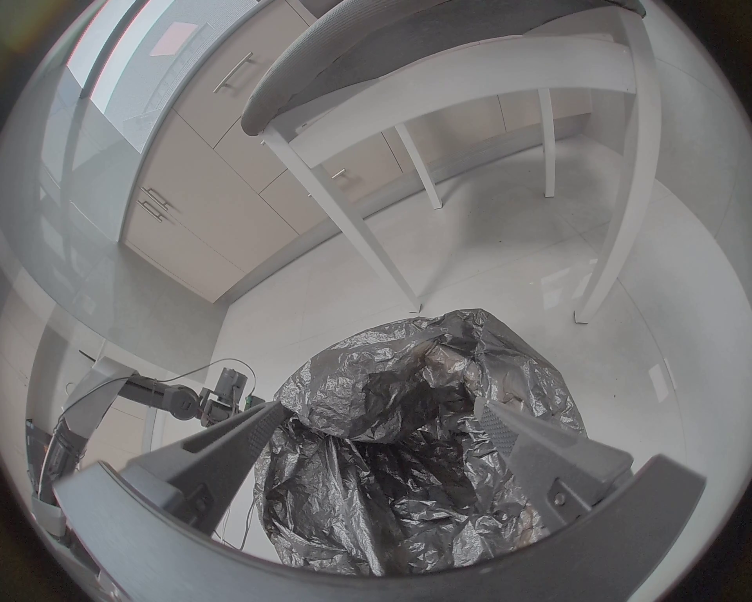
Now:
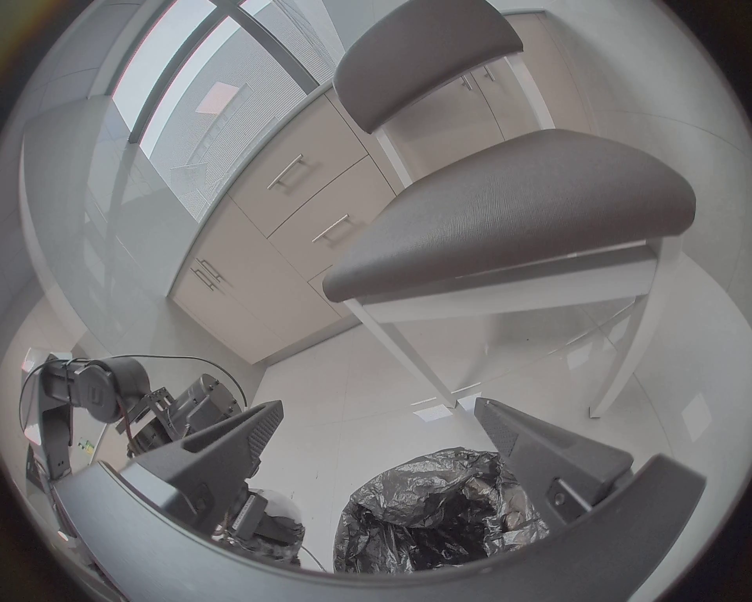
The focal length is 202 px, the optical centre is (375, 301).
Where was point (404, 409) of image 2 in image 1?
[364, 319]
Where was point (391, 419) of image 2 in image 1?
[350, 331]
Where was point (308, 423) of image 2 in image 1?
[268, 350]
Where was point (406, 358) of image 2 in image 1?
[351, 226]
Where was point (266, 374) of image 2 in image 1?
[229, 312]
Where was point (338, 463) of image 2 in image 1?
hidden
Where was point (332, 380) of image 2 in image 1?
[291, 303]
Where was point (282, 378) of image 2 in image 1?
[244, 312]
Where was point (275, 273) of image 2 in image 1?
[224, 188]
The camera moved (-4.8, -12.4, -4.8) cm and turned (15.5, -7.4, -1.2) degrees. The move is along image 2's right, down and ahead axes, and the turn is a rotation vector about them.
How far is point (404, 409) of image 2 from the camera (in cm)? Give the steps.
In image 1: (364, 319)
Lens distortion: too large to triangulate
Depth ≈ 53.2 cm
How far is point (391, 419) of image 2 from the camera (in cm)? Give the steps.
In image 1: (350, 331)
Lens distortion: too large to triangulate
Depth ≈ 53.1 cm
